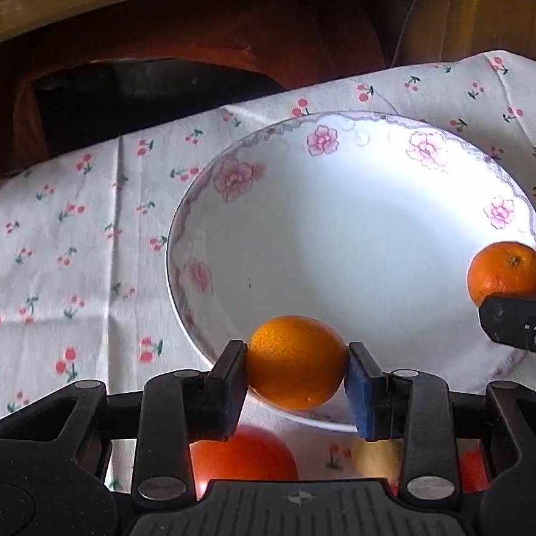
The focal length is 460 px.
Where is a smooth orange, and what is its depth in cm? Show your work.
Position in the image: (295, 355)
Edges: (281, 406), (310, 318)
Size in pixels = sqrt((310 - 281)^2 + (406 - 318)^2) = 93 px
Physical size: about 3.0 cm
Distance from the camera = focal length * physical size / size in pixels = 460 * 3.0 / 93 = 14.8 cm
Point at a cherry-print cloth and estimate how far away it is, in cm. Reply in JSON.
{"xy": [44, 289], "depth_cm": 23.4}
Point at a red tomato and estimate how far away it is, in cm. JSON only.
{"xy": [254, 454], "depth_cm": 14.8}
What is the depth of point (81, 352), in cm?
21.0
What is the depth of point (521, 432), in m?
0.072
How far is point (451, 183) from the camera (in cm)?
25.1
